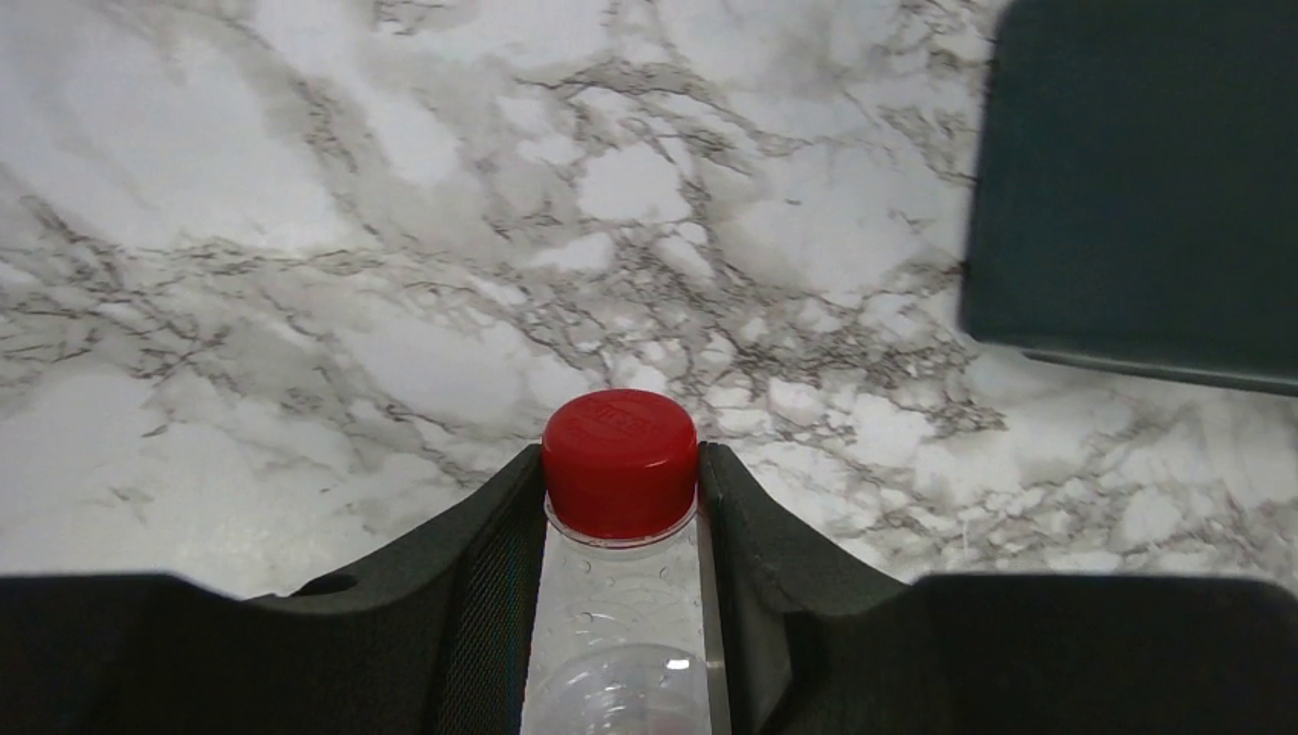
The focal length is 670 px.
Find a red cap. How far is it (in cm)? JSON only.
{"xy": [619, 440], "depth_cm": 13.3}
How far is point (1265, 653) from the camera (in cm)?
3.2
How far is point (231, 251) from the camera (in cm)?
26.5
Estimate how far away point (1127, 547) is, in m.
0.490
